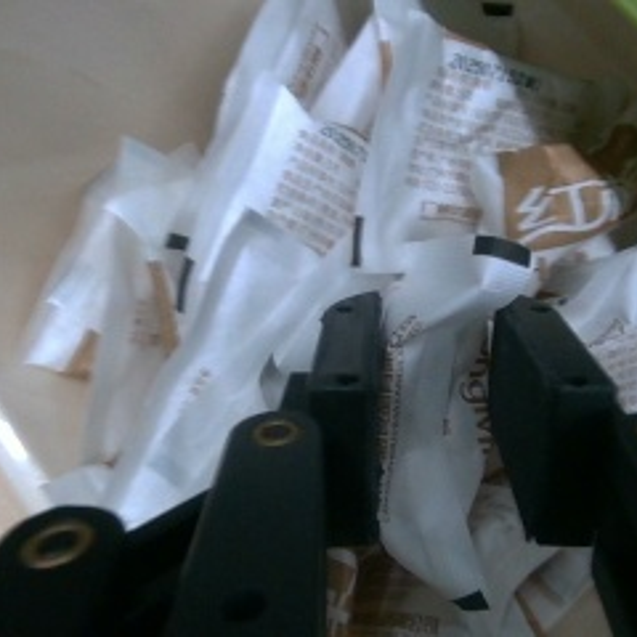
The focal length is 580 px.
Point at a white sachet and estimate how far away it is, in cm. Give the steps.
Pixel: (471, 272)
Opposite edges: (416, 572), (467, 236)
Apparent span = sqrt((467 - 416)**2 + (572 - 236)**2) = 340 px
Actual span ~ 5.0 cm
Distance = focal length * actual span / apparent span = 580 * 5.0 / 340 = 8.5 cm
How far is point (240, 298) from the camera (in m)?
0.09
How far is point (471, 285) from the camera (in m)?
0.09
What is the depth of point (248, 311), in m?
0.09
